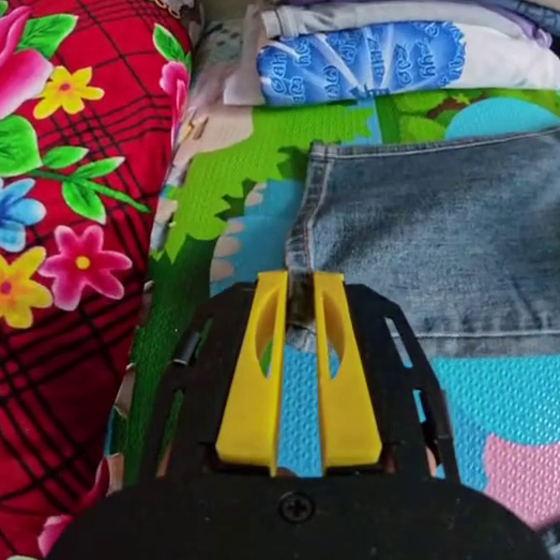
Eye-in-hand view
* **the point at column 141, row 195 distance from viewpoint:** 28.5 cm
* **the point at column 341, row 194 depth (from camera):** 28.1 cm
* **more remote of the point at column 137, row 272 and the point at column 367, row 386:** The point at column 137, row 272
* **the point at column 119, row 215 distance from viewpoint:** 26.5 cm
* **camera depth of the point at column 299, row 72:** 29.5 cm
* **the point at column 258, row 248 z-depth:** 28.7 cm
